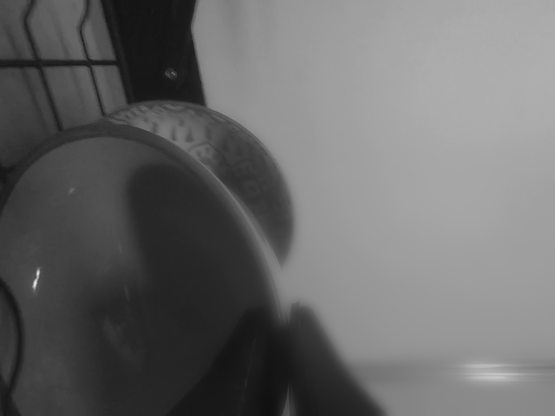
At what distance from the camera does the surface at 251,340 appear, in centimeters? 7.1 centimeters.
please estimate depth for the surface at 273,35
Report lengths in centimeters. 39.1 centimeters.
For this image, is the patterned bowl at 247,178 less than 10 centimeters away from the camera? No.
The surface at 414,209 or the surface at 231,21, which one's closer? The surface at 231,21.
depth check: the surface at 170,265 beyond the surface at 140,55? No.
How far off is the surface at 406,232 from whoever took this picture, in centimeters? 50.8 centimeters.
